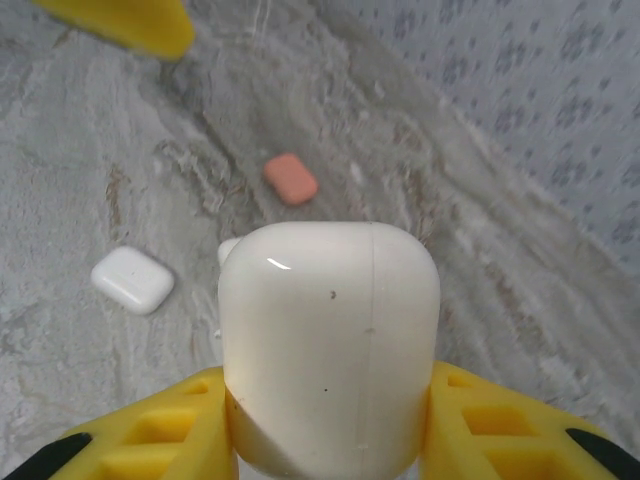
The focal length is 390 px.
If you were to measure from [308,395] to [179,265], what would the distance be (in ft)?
1.000

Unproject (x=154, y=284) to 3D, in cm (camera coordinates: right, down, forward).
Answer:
(-13.6, 3.6, 31.7)

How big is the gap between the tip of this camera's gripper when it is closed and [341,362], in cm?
2.5

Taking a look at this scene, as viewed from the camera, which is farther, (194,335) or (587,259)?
(587,259)

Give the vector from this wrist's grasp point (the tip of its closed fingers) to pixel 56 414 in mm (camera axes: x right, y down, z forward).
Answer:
(-186, 86, 176)

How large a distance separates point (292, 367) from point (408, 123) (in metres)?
0.543

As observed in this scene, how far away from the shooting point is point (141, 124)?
41.6 cm

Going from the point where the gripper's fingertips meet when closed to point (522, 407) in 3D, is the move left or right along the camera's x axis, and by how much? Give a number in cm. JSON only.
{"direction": "right", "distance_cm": 3.5}

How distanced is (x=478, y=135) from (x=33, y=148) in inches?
22.60

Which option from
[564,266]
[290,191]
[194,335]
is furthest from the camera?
[564,266]

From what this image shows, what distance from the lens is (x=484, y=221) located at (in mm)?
507

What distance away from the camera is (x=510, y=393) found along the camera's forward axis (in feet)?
0.245

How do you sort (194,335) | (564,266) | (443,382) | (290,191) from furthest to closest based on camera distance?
(564,266), (290,191), (194,335), (443,382)

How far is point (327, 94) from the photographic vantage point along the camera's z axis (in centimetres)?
53.9

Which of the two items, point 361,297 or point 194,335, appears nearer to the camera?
point 361,297

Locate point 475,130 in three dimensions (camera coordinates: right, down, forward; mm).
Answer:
(241, -172, 608)

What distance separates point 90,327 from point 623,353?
1.877 ft

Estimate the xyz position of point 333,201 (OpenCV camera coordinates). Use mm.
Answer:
(14, -44, 444)

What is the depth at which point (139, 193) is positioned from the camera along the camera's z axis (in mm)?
375

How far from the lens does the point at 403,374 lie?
7.5 centimetres

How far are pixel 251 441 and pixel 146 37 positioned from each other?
0.159 meters

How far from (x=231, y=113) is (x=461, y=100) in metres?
0.380

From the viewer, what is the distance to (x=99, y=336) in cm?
30.2

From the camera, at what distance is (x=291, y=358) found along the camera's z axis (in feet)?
0.237

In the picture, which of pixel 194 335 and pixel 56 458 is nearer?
pixel 56 458

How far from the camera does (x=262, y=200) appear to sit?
415mm

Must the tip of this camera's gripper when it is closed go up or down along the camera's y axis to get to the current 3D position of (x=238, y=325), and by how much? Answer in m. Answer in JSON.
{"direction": "up", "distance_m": 0.019}
